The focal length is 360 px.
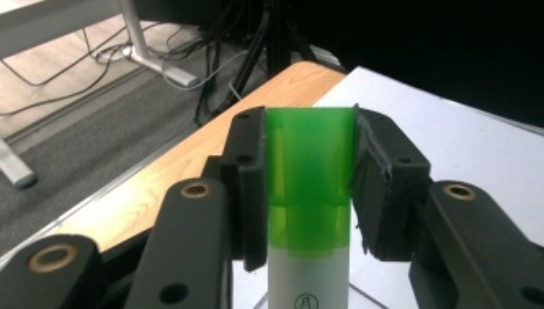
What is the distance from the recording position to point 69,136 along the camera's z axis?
144.3cm

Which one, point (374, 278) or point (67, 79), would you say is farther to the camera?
point (67, 79)

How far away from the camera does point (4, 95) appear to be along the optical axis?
1.658 metres

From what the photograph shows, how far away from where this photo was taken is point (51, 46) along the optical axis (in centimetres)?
200.2

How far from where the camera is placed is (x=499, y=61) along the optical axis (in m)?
0.998

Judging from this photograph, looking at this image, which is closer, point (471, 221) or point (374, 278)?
point (471, 221)

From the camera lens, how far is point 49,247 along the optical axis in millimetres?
63

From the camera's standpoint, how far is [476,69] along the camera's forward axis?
41.38 inches

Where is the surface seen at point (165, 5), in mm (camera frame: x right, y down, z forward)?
(-570, -800, 1969)

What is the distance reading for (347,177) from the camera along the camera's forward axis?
97mm

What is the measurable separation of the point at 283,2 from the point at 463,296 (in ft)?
4.792

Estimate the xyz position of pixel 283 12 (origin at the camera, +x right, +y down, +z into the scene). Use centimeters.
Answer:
(4.6, -55.0, 140.0)

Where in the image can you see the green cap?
(309, 172)

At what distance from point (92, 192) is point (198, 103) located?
0.589 metres

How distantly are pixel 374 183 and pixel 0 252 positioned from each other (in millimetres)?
1314

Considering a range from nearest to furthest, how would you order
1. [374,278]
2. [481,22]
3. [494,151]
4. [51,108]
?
1. [374,278]
2. [494,151]
3. [481,22]
4. [51,108]

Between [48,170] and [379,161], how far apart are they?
58.24 inches

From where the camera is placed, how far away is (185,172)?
1.322ft
